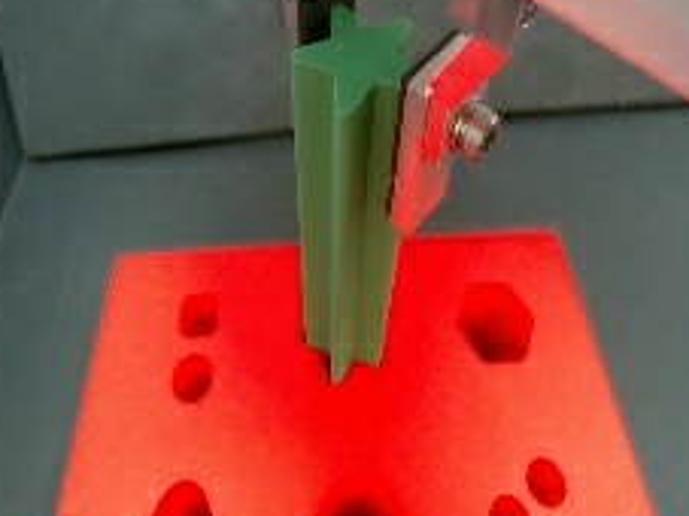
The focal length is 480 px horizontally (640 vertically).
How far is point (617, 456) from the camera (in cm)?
18.9
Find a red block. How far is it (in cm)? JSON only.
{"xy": [490, 447], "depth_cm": 19.3}
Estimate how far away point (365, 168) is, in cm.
14.0
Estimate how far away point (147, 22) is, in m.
0.338
